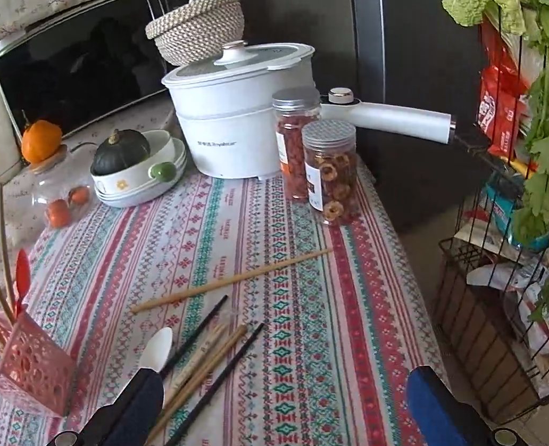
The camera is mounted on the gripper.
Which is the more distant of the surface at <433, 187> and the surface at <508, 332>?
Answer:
The surface at <433, 187>.
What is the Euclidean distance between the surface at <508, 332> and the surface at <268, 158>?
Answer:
41.7 cm.
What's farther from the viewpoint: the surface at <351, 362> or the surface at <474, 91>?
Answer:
The surface at <474, 91>.
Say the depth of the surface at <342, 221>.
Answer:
39.9 cm.
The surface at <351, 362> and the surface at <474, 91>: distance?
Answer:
75.4 cm.
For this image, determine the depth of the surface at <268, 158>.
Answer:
47.5 cm.
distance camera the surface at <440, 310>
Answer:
53.3 cm.
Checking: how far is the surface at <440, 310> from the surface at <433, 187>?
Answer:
35.0 cm.
